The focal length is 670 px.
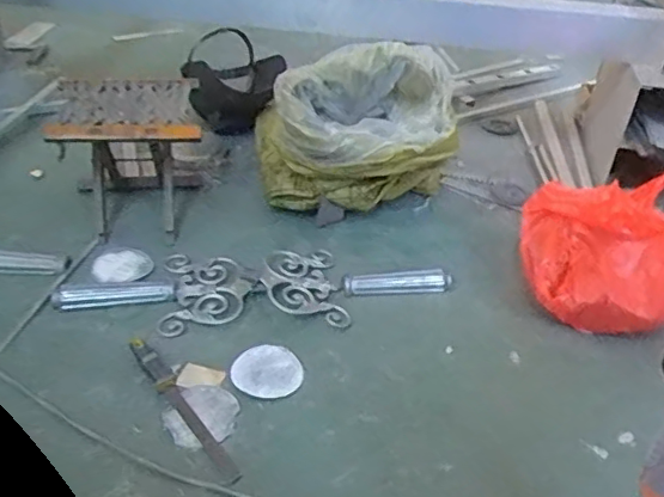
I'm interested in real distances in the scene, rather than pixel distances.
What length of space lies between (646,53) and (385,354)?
1.045 m

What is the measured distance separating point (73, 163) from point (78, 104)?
240 mm

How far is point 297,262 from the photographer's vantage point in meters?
1.368

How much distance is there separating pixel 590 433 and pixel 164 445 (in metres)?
0.666

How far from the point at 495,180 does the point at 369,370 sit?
2.580ft

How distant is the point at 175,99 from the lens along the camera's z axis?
1399mm

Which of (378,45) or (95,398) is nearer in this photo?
(95,398)

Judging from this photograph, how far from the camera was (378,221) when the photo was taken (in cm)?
155.2

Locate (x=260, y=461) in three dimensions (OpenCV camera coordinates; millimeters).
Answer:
(-106, 316, 991)

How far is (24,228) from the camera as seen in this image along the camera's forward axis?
143.0 cm

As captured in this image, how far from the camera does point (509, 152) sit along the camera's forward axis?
1866 millimetres

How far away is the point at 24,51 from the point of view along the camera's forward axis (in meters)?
2.282

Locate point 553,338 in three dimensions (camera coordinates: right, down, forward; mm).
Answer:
(411, 168, 1246)

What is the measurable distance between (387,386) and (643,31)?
1.125 metres

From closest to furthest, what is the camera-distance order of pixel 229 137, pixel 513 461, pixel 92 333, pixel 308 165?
pixel 513 461
pixel 92 333
pixel 308 165
pixel 229 137

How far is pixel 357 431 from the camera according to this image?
104.0 centimetres

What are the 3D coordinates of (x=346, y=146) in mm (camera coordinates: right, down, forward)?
(29, -206, 1350)

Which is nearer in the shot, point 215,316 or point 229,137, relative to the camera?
point 215,316

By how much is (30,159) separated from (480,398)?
3.882 feet

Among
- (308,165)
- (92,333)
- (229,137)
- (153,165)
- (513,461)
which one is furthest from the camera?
(229,137)

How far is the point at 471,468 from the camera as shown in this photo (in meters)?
1.001

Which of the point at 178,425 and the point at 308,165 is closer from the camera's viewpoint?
the point at 178,425

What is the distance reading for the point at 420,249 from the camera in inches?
59.01
